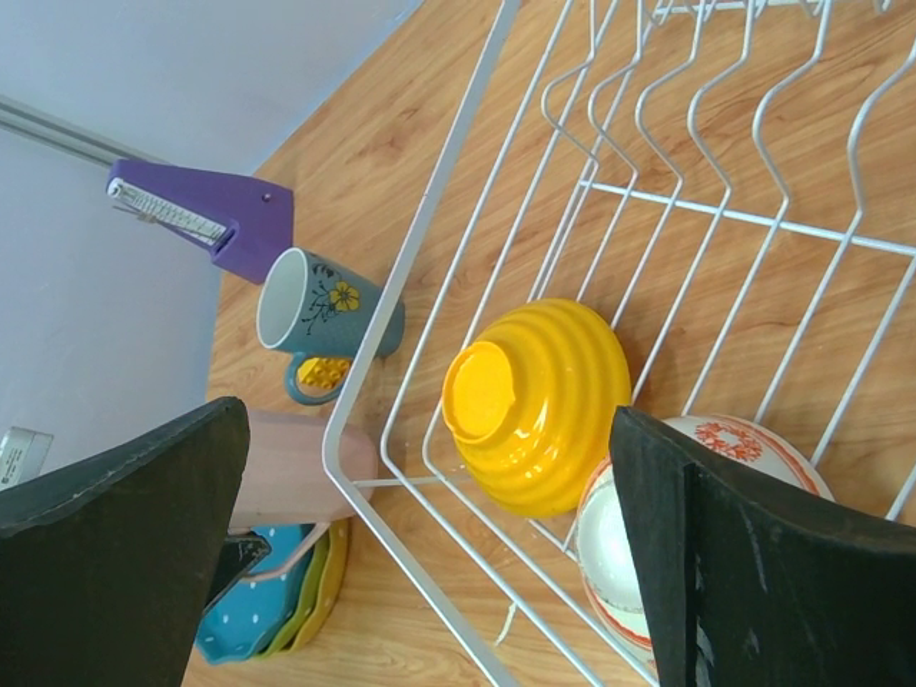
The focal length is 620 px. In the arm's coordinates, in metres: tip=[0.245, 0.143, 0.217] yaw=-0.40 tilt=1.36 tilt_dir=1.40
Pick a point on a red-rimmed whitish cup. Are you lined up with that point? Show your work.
Red-rimmed whitish cup: at (740, 440)
Where the gripper would land if it went straight down: (775, 490)
Gap right in the image ≈ 0.010 m, after correcting for the viewing angle (in raw pixels, the point is left of the landing spot)
Gap up in the image ≈ 0.014 m
Image right, in the arm's axes = (cos(yaw), sin(yaw)) = (cos(-0.40), sin(-0.40)) = (0.921, -0.389)
Image up, in the arm's axes = (-sin(yaw), cos(yaw)) = (0.389, 0.921)
Move = gap right × image right + gap up × image up = 0.010 × (0.921, -0.389) + 0.014 × (0.389, 0.921) = (0.015, 0.009) m
Goal = tip + move = (0.245, 0.143) + (0.015, 0.009) = (0.260, 0.152) m
Distance to move = √(0.015² + 0.009²) = 0.017 m
Lined up (within 0.02 m)? 0.017 < 0.02, so yes
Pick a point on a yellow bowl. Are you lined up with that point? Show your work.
Yellow bowl: at (538, 378)
Where the gripper would land if it went straight down: (775, 490)
Gap right in the image ≈ -0.078 m
Gap up in the image ≈ 0.058 m
Image right, in the arm's axes = (cos(yaw), sin(yaw)) = (cos(-0.40), sin(-0.40)) = (0.921, -0.389)
Image up, in the arm's axes = (-sin(yaw), cos(yaw)) = (0.389, 0.921)
Move = gap right × image right + gap up × image up = -0.078 × (0.921, -0.389) + 0.058 × (0.389, 0.921) = (-0.049, 0.084) m
Goal = tip + move = (0.245, 0.143) + (-0.049, 0.084) = (0.196, 0.227) m
Distance to move = √((-0.049)² + 0.084²) = 0.097 m
Lined up (within 0.02 m)? 0.097 ≥ 0.02, so no
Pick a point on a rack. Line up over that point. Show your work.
Rack: at (812, 172)
Where the gripper would land if it went straight down: (775, 490)
Gap right in the image ≈ 0.047 m
Gap up in the image ≈ 0.148 m
Image right, in the arm's axes = (cos(yaw), sin(yaw)) = (cos(-0.40), sin(-0.40)) = (0.921, -0.389)
Image up, in the arm's axes = (-sin(yaw), cos(yaw)) = (0.389, 0.921)
Move = gap right × image right + gap up × image up = 0.047 × (0.921, -0.389) + 0.148 × (0.389, 0.921) = (0.101, 0.118) m
Goal = tip + move = (0.245, 0.143) + (0.101, 0.118) = (0.346, 0.261) m
Distance to move = √(0.101² + 0.118²) = 0.155 m
Lined up to begin with (within 0.02 m)? 0.155 ≥ 0.02, so no
